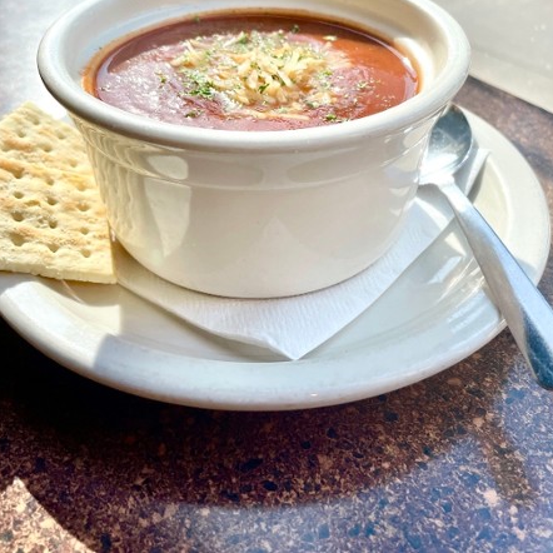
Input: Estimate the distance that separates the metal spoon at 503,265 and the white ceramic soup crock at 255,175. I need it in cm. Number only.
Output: 7.4
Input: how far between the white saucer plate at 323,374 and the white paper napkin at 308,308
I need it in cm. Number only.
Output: 3.8
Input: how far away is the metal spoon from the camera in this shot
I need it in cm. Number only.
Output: 30.6
